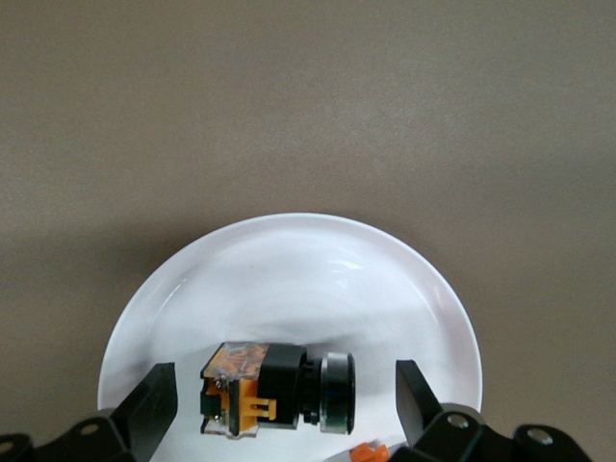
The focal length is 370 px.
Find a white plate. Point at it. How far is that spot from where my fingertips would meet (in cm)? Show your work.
Where the fingertips would meet: pixel (285, 368), depth ≈ 16.4 cm
White plate: pixel (325, 283), depth ≈ 18.9 cm
Ahead = object depth - fingertip depth = 18.9 - 16.4 = 2.5 cm
Right of the fingertips ≈ 1.9 cm
Down from the fingertips ≈ -3.4 cm
Distance = √(ahead² + right² + down²) = √(2.5² + 1.9² + (-3.4)²) = 4.6 cm
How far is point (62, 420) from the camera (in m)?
0.19
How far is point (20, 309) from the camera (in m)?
0.18
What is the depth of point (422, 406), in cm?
11.4
